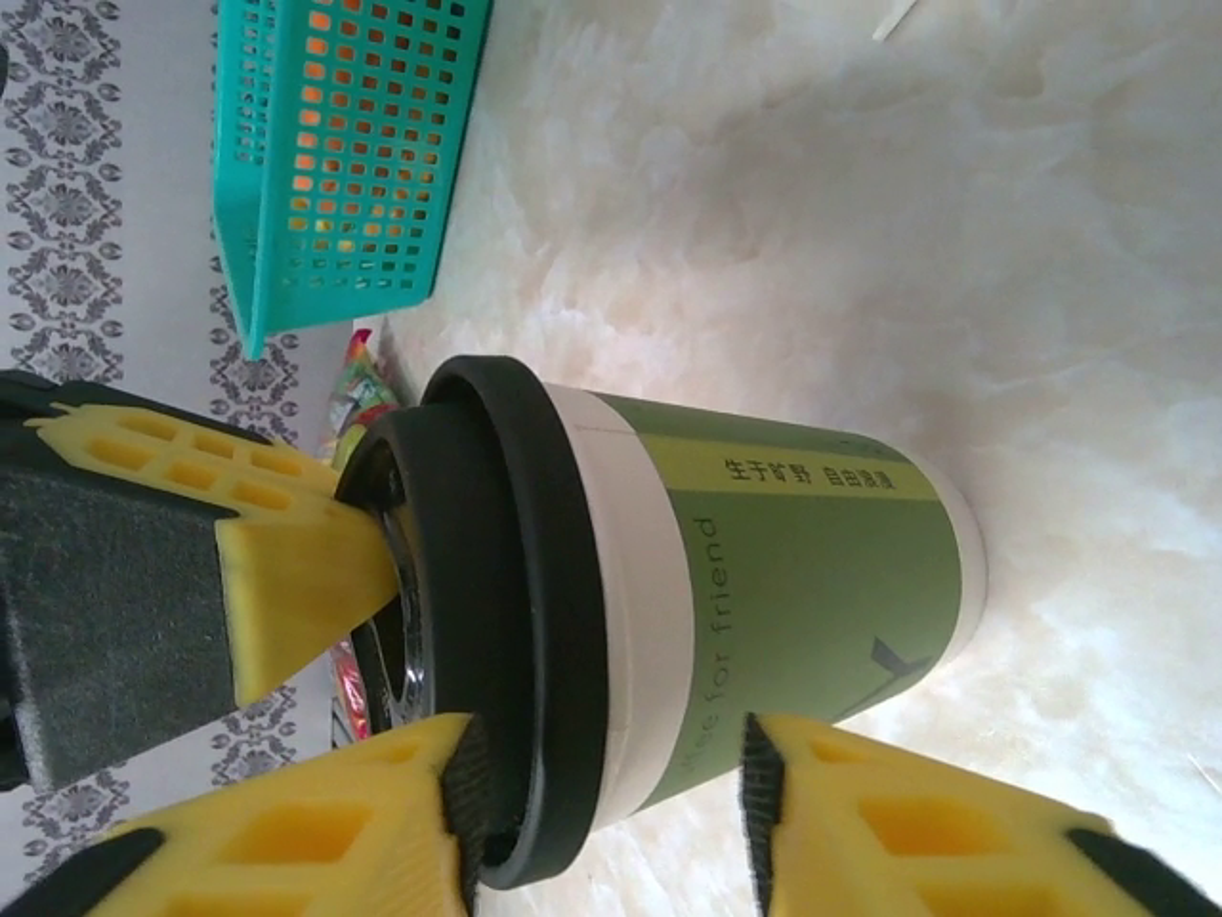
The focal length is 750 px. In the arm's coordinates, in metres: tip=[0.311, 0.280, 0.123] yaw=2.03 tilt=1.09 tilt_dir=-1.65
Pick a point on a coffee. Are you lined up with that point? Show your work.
Coffee: pixel (783, 574)
Going straight down, the gripper lands at: (1080, 643)
Offset right in the image: about -0.010 m
Offset up in the image: about 0.018 m
Image right, in the arm's axes = (cos(yaw), sin(yaw)) = (cos(2.03), sin(2.03)) = (-0.443, 0.896)
Image up, in the arm's axes = (-sin(yaw), cos(yaw)) = (-0.896, -0.443)
Move = offset right * image right + offset up * image up = -0.010 * (-0.443, 0.896) + 0.018 * (-0.896, -0.443) = (-0.012, -0.017) m
New position = tip + move = (0.311, 0.280) + (-0.012, -0.017) = (0.299, 0.263) m
Length of the move = sqrt((-0.012)^2 + (-0.017)^2) = 0.021 m
Lined up (within 0.02 m)? 0.021 >= 0.02, so no
